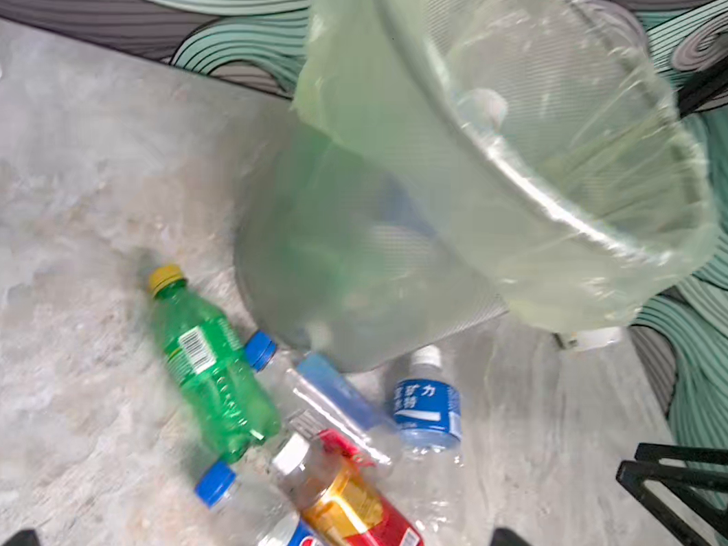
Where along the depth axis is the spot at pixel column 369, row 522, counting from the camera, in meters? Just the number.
0.361
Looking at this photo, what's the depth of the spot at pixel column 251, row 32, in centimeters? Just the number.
55.1
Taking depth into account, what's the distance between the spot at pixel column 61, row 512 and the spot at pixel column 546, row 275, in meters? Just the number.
0.345
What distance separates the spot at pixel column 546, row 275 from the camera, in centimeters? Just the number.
27.7
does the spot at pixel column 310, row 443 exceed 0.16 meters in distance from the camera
Yes
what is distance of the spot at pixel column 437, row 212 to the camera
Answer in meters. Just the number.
0.266
